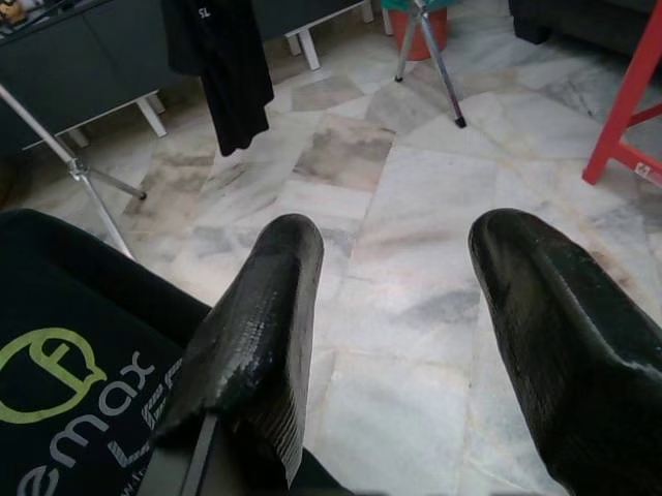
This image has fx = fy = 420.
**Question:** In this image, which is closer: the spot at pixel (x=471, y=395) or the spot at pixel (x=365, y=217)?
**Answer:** spot at pixel (x=471, y=395)

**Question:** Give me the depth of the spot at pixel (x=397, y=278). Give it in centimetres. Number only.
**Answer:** 95.0

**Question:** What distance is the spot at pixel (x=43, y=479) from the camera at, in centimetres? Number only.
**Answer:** 26.0

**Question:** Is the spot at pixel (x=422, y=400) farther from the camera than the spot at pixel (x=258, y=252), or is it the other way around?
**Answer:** spot at pixel (x=422, y=400)

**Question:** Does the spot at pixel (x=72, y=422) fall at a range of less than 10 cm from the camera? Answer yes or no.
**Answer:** No

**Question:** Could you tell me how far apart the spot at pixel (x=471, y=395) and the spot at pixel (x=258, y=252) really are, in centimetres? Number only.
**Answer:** 77.5

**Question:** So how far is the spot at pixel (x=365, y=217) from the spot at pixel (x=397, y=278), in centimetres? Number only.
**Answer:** 22.0

